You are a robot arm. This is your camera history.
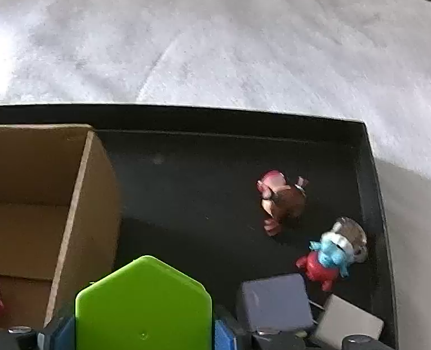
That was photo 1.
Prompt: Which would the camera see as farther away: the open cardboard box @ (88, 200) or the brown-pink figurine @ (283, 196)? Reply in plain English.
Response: It's the brown-pink figurine.

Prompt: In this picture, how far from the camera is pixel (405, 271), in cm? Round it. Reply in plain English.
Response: 34 centimeters.

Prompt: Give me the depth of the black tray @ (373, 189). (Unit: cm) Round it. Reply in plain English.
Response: Roughly 36 centimeters.

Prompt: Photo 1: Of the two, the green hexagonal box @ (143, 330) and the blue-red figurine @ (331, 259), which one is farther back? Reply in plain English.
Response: The blue-red figurine is further away.

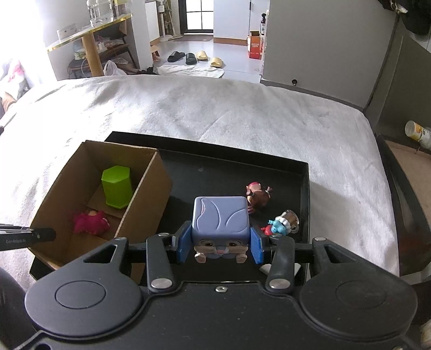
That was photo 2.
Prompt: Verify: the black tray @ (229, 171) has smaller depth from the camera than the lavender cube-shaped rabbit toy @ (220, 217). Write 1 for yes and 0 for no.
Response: 0

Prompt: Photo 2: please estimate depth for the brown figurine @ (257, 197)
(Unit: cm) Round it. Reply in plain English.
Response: The brown figurine @ (257, 197) sits about 31 centimeters away.

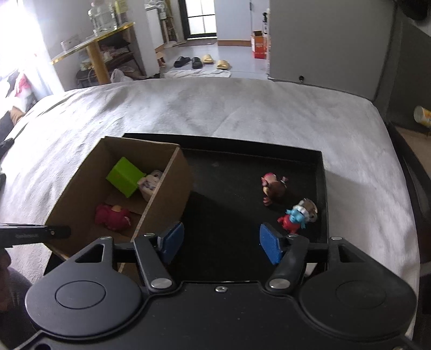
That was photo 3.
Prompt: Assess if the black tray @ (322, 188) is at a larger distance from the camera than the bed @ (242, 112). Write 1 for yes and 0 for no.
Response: 0

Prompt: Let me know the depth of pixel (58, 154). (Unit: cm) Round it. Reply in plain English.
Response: 49 centimeters.

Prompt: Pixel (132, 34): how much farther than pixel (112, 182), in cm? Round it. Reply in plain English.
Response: 103 centimeters, approximately.

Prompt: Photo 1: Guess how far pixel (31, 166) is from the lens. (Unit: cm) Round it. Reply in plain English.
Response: Pixel (31, 166) sits about 30 centimeters away.

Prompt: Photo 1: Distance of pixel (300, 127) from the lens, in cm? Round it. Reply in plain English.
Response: The depth is 40 centimeters.

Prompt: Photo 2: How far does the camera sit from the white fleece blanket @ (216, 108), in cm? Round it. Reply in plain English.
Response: Roughly 53 centimeters from the viewpoint.

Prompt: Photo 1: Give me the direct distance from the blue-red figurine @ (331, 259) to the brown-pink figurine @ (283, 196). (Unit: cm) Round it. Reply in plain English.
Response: Looks like 6 centimeters.

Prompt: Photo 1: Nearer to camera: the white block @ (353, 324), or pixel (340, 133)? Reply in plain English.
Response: The white block @ (353, 324) sits closer.

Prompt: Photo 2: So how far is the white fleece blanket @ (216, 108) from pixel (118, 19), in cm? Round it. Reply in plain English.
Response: Approximately 80 centimeters.

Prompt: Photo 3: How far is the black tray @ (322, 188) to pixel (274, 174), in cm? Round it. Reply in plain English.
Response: 9 centimeters or so.

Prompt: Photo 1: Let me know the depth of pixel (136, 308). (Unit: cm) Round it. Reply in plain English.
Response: That's 12 centimeters.

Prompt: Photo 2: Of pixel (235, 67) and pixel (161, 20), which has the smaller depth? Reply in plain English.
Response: It's pixel (235, 67).

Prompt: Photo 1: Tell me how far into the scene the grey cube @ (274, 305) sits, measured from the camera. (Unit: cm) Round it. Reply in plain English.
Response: Estimated at 27 centimeters.

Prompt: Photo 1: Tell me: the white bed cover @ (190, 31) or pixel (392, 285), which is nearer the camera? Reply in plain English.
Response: I'd say pixel (392, 285).

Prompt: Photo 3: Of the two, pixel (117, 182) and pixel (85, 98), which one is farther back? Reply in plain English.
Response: My answer is pixel (85, 98).

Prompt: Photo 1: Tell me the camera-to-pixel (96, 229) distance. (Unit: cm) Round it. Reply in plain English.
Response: Maybe 27 centimeters.

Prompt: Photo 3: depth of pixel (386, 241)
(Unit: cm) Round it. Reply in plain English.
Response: About 23 centimeters from the camera.

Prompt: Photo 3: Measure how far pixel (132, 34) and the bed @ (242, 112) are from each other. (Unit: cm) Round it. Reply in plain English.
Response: I get 162 centimeters.

